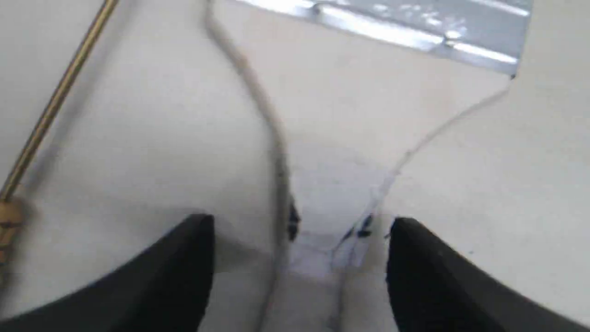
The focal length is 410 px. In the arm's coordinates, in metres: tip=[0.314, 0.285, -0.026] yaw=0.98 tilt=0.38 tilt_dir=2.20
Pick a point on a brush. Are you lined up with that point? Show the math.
Brush: pixel (332, 193)
Where the gripper would land: (300, 243)
Offset right in the picture ≈ 0.009 m
Offset up in the picture ≈ 0.015 m
Picture right, in the arm's axes = (cos(yaw), sin(yaw)) = (cos(0.98), sin(0.98)) = (0.557, 0.830)
Picture up, in the arm's axes = (-sin(yaw), cos(yaw)) = (-0.830, 0.557)
Move = offset right * picture right + offset up * picture up = 0.009 * (0.557, 0.830) + 0.015 * (-0.830, 0.557) = (-0.007, 0.016) m
New position = tip + move = (0.314, 0.285) + (-0.007, 0.016) = (0.307, 0.301) m
Length of the move = sqrt((-0.007)^2 + 0.016^2) = 0.017 m
Lined up (within 0.02 m)? 0.017 < 0.02, so yes
